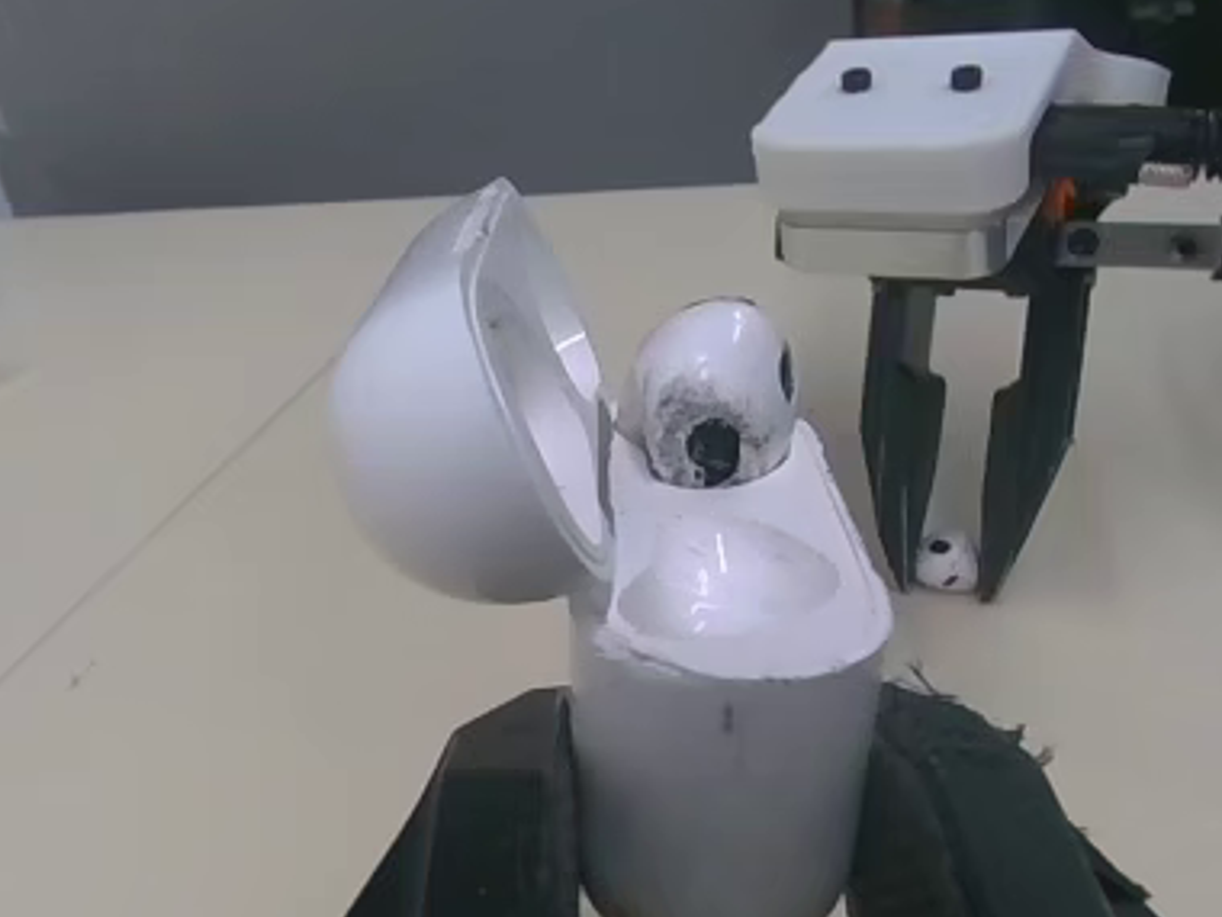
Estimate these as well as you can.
Could you tell me how far apart the lid @ (471,423) and the white earbud @ (709,407) really are?
Around 1.9 centimeters, point to point.

Grasp planning: width of the white earbud @ (709,407)?
It's about 1.1 centimeters across.

